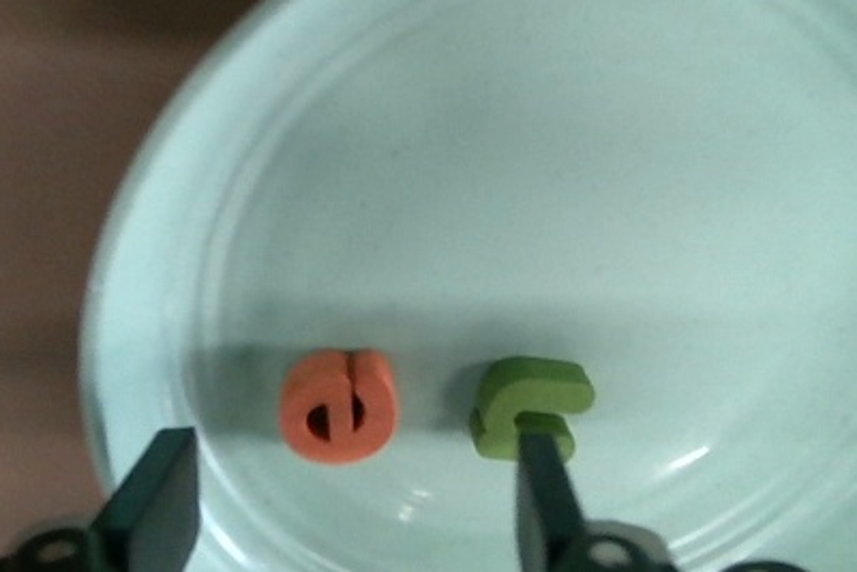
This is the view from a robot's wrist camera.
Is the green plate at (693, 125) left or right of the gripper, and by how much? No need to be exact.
7 cm right
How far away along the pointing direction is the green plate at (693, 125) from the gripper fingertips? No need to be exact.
1 cm
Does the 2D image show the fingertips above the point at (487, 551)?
yes
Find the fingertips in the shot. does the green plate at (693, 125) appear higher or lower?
higher
